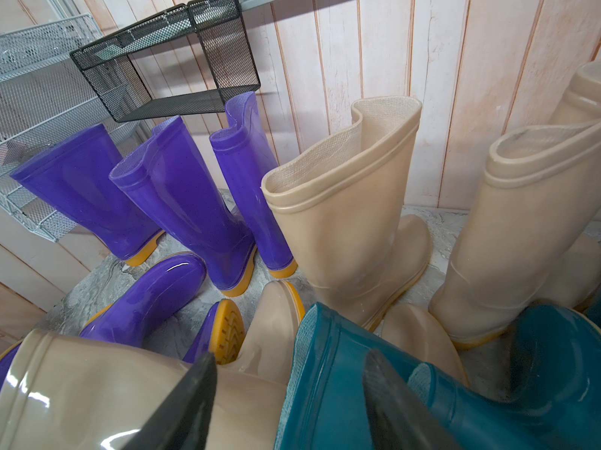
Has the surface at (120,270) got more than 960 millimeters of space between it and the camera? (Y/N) N
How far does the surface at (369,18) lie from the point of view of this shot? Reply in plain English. Roughly 387 millimeters from the viewpoint.
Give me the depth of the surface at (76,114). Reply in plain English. It's 501 millimeters away.
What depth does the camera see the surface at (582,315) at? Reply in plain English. Close to 258 millimeters.
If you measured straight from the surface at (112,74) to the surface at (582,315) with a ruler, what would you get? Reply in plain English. Best guess: 848 millimeters.
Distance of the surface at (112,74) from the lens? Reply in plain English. Roughly 542 millimeters.
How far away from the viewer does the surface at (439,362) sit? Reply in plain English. Around 261 millimeters.
